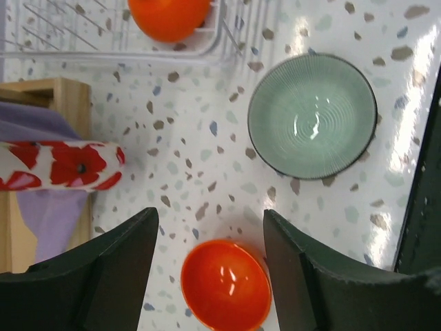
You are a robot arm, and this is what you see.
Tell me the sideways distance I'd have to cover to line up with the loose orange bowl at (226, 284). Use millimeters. 11 millimeters right, roughly.
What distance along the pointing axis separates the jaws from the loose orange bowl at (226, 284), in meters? 0.034 meters.
